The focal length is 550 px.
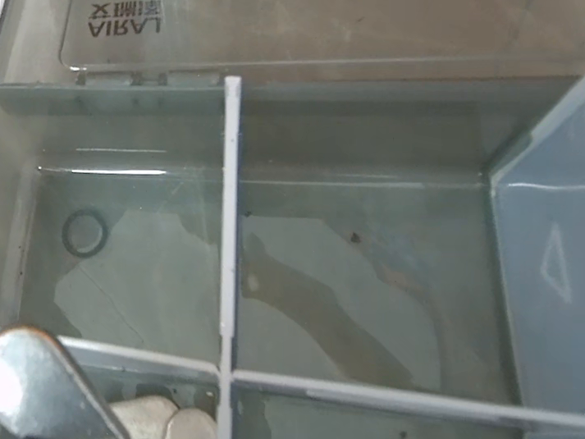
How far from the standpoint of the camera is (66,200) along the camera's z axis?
177mm

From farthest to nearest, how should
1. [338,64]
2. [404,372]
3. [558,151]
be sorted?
[338,64] > [404,372] > [558,151]

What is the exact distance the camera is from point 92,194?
0.179 meters

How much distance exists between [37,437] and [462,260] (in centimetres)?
13.2

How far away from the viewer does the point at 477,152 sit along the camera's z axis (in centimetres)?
17.9

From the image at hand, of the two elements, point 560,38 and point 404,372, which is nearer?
point 404,372

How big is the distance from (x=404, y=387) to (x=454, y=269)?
0.113 feet

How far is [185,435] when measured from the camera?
0.499 ft

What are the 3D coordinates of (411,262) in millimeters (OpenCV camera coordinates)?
(30, 10, 183)

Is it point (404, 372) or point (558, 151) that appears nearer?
point (558, 151)

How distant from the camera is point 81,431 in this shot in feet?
0.284

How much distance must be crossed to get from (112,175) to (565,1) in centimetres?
15.4

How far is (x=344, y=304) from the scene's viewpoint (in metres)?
0.178

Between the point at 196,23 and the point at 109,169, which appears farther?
the point at 196,23

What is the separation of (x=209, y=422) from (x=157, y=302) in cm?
3.6

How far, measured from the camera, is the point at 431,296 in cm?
18.1

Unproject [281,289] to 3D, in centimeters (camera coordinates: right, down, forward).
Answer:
(-0.5, 1.9, 17.7)

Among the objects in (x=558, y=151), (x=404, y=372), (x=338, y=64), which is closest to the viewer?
(x=558, y=151)

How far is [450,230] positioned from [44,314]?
0.123 metres

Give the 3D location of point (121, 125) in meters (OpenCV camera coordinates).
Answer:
(-0.050, -0.026, 0.159)

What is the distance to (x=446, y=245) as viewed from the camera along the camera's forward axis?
0.186 metres

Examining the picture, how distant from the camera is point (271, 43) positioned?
20.2 cm
